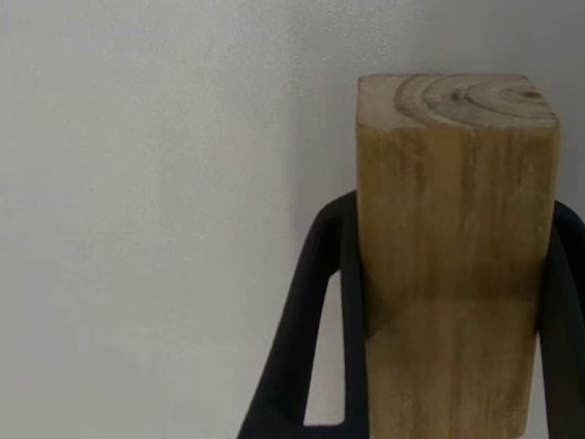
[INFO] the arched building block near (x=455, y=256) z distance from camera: 10 centimeters.
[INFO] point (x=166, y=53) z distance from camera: 13 centimeters.
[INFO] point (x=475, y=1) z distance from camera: 12 centimeters.
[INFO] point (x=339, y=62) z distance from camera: 13 centimeters.
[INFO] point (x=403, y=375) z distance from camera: 11 centimeters.
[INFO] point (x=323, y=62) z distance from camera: 13 centimeters.
